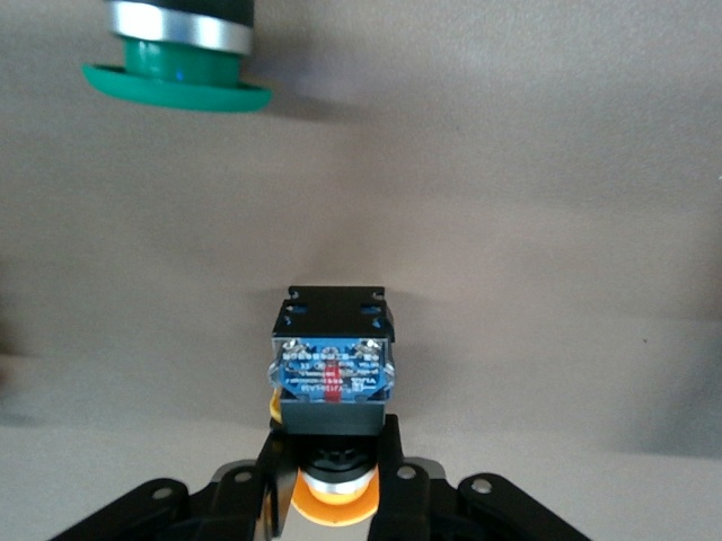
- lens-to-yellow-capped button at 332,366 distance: 13 cm.
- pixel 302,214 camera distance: 13 cm.
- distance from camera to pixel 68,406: 17 cm.
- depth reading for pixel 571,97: 12 cm.
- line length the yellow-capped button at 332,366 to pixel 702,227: 12 cm.
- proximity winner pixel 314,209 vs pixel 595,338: Pixel 314,209.
